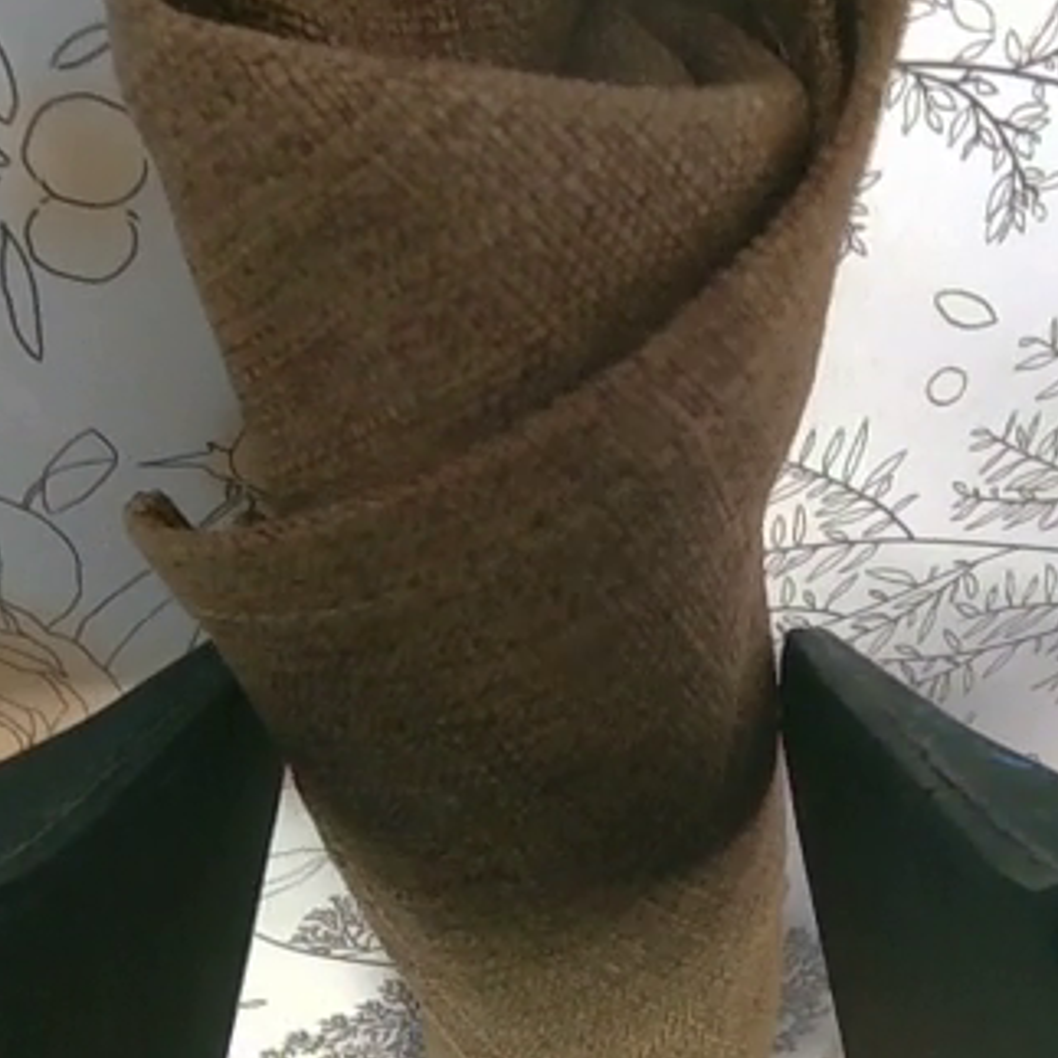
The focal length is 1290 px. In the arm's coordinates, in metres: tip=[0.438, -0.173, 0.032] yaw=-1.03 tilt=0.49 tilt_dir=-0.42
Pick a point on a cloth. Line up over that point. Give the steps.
Cloth: pixel (506, 14)
Going straight down, the gripper lands at: (529, 655)
Error right in the image ~ -0.006 m
Error up in the image ~ 0.075 m
Image right, in the arm's axes = (cos(yaw), sin(yaw)) = (cos(-1.03), sin(-1.03)) = (0.515, -0.857)
Image up, in the arm's axes = (-sin(yaw), cos(yaw)) = (0.857, 0.515)
Move = error right * image right + error up * image up = -0.006 * (0.515, -0.857) + 0.075 * (0.857, 0.515) = (0.061, 0.044) m
Goal = tip + move = (0.438, -0.173) + (0.061, 0.044) = (0.499, -0.129) m
Length of the move = sqrt(0.061**2 + 0.044**2) = 0.075 m
Lined up to begin with (within 0.02 m)? 0.075 >= 0.02, so no
